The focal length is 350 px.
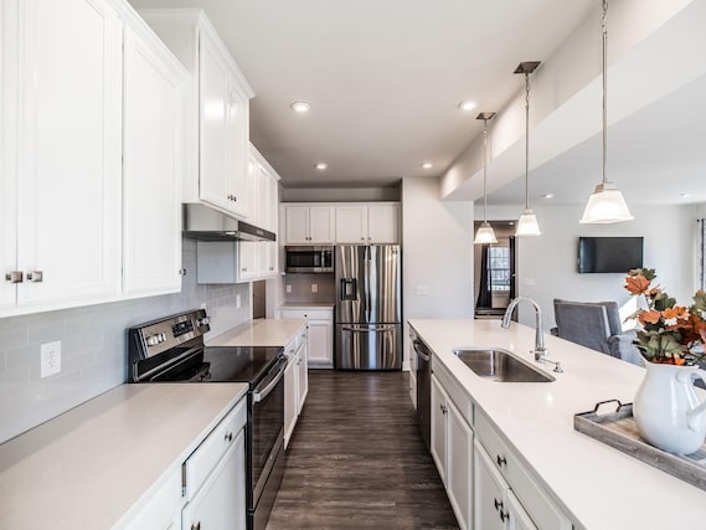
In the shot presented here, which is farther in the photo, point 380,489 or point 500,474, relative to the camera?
point 380,489

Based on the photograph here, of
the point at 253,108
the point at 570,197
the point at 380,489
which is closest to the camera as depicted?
the point at 380,489

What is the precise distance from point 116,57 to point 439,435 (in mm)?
2442

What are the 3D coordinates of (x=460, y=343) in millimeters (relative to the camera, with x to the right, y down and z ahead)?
(756, 546, 2409)

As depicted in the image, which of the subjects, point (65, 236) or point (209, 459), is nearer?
point (65, 236)

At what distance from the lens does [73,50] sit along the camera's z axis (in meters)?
1.03

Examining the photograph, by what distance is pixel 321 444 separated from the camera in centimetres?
275

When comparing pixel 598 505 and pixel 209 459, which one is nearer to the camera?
pixel 598 505

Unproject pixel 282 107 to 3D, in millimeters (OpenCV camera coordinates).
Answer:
(-544, -1218, 2695)

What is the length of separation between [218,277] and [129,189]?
3.83 feet

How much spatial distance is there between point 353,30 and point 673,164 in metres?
4.38

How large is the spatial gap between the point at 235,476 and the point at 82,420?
2.10 feet

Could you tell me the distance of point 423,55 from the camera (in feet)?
6.52

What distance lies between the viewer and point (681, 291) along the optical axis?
6.69m

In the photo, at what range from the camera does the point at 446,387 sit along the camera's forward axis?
6.56 feet

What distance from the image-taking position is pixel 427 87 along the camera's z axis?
2.35 metres

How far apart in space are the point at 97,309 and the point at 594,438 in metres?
1.90

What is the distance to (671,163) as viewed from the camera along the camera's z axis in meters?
3.97

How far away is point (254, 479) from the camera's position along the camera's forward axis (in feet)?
5.54

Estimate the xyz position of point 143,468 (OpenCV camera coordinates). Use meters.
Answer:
(-0.57, 0.55, 0.95)

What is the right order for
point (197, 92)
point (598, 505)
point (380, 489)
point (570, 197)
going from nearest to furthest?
point (598, 505) < point (197, 92) < point (380, 489) < point (570, 197)

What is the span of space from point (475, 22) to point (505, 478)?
2.00 m

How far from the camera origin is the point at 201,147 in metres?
1.71
